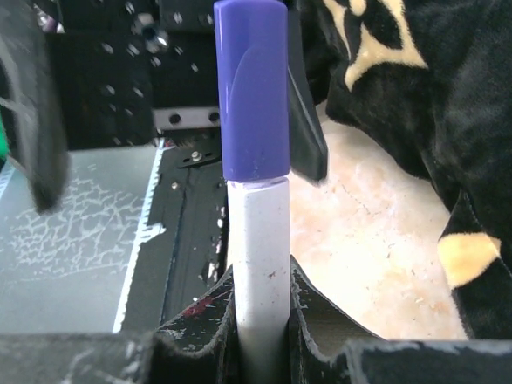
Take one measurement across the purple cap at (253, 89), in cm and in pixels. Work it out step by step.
Actual size ≈ 1.2 cm
Opposite edges: (219, 91), (287, 89)
Apparent size = sqrt((287 - 219)^2 + (91 - 89)^2) = 68 px
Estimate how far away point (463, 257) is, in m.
0.29
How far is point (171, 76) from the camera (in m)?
0.18
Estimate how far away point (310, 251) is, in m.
0.39
